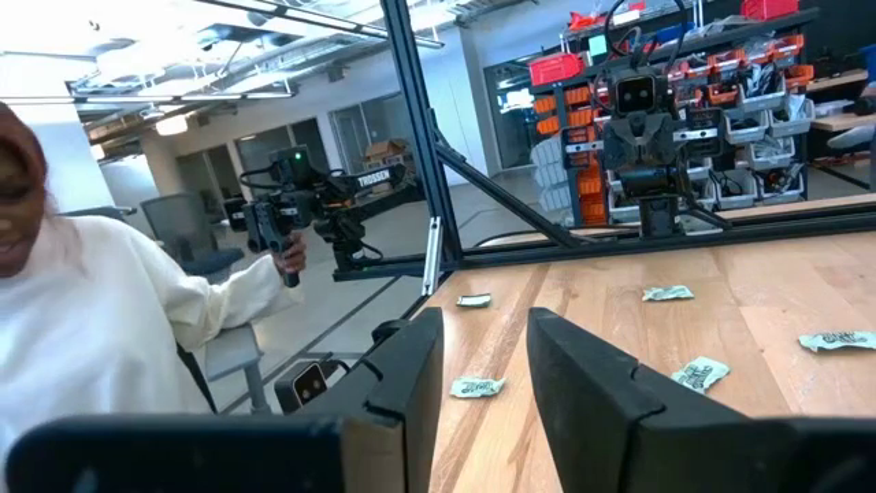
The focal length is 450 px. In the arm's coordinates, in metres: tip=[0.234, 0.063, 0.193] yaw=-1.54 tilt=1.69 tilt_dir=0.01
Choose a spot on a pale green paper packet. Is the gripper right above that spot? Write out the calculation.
Pale green paper packet: pixel (470, 388)
Spot straight below the gripper: below the image
Error right in the image ≈ -0.025 m
Error up in the image ≈ 0.298 m
Image right, in the arm's axes = (cos(yaw), sin(yaw)) = (cos(-1.54), sin(-1.54)) = (0.031, -1.000)
Image up, in the arm's axes = (-sin(yaw), cos(yaw)) = (1.000, 0.031)
Move = error right × image right + error up × image up = -0.025 × (0.031, -1.000) + 0.298 × (1.000, 0.031) = (0.297, 0.034) m
New position = tip + move = (0.234, 0.063) + (0.297, 0.034) = (0.531, 0.097) m
Distance to move = √(0.297² + 0.034²) = 0.299 m
Lined up (within 0.02 m)? 0.299 ≥ 0.02, so no
